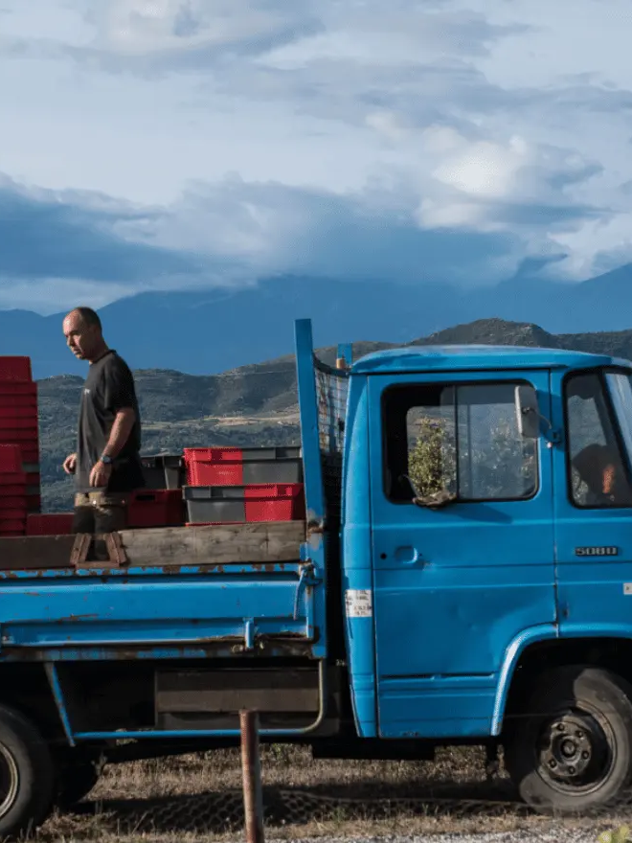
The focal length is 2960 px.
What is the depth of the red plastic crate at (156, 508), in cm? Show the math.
Edges: (127, 508), (185, 508)
Physical size: about 34.8 cm
Size in the image = 185 - 127 = 58 px
Distance from the camera = focal length * physical size / size in the image = 2960 * 34.8 / 58 = 1776.0 cm
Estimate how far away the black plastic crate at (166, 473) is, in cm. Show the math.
Edges: (142, 470), (185, 470)
Physical size: about 27.7 cm
Size in the image = 185 - 142 = 43 px
Distance from the camera = focal length * physical size / size in the image = 2960 * 27.7 / 43 = 1906.8 cm
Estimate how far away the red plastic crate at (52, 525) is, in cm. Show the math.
Edges: (26, 524), (72, 523)
Physical size: about 28.7 cm
Size in the image = sqrt((72 - 26)^2 + (524 - 523)^2) = 46 px
Distance from the camera = focal length * physical size / size in the image = 2960 * 28.7 / 46 = 1846.8 cm
